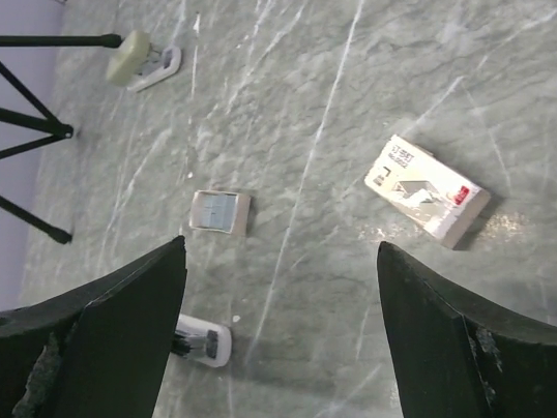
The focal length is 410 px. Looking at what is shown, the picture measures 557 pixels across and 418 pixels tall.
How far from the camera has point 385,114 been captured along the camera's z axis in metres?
0.233

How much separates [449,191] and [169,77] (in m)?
0.348

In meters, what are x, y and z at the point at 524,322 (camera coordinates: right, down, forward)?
(0.047, 0.022, 0.076)

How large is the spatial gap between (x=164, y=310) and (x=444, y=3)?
0.211m

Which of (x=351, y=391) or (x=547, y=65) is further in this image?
(x=351, y=391)

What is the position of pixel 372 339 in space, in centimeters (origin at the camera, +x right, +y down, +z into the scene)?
(5.0, 7.0, 21.7)

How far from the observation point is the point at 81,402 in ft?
0.262

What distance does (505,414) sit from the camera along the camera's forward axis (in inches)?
2.38

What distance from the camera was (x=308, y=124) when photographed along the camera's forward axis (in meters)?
0.276

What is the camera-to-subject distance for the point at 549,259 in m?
0.164

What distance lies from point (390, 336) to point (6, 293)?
80.1 centimetres

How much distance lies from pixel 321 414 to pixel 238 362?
0.078 meters

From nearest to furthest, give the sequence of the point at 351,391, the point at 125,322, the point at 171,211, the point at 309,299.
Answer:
the point at 125,322, the point at 351,391, the point at 309,299, the point at 171,211

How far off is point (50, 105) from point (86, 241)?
38.0 cm

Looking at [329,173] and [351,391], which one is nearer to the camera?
[351,391]

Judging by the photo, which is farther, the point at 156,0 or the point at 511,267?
the point at 156,0

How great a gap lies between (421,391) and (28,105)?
0.897 meters

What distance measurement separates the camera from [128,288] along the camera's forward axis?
101mm

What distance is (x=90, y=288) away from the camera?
10.0 cm

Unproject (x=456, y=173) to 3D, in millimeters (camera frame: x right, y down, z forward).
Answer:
(81, -16, 181)

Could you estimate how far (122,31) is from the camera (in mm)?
559

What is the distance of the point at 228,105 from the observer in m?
0.348

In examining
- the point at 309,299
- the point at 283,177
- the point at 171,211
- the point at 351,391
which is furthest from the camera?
the point at 171,211
